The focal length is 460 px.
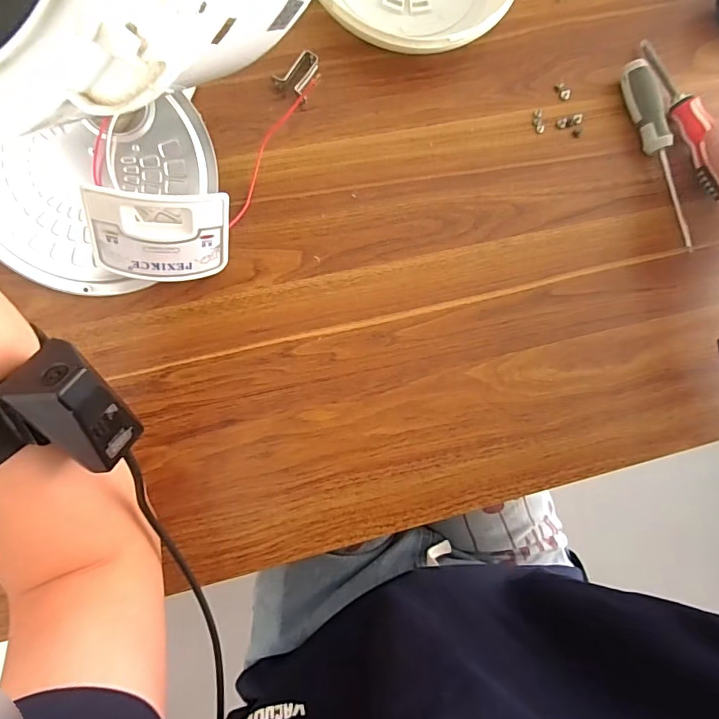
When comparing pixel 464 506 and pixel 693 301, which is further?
pixel 693 301

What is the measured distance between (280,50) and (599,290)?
14.49 inches

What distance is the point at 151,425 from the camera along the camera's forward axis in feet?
1.22

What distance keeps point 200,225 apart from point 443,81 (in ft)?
0.89

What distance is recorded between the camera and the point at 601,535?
25.33 inches

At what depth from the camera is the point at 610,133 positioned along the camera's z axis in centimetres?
44.3

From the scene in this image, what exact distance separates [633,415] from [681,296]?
0.13 m

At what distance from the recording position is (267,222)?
1.289ft

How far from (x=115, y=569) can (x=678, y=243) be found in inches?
21.15

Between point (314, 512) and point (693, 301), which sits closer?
point (314, 512)

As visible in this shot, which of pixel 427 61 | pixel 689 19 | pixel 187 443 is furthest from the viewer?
pixel 689 19

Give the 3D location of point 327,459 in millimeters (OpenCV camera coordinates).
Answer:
(-27, 82, 384)

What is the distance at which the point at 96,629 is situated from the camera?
257 mm

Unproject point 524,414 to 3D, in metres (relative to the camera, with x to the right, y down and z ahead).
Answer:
(0.144, 0.047, 0.403)

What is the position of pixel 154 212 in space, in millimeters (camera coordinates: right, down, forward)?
(-163, -117, 355)

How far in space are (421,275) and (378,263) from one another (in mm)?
40

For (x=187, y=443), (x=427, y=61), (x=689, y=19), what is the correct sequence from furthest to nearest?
(x=689, y=19) > (x=427, y=61) > (x=187, y=443)

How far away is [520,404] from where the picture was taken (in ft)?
1.32

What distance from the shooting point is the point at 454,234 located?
41.0 centimetres

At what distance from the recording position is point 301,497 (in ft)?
1.25

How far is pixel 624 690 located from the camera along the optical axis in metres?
0.24

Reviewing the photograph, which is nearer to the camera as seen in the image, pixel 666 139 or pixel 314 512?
pixel 314 512

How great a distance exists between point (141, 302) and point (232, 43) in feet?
0.82
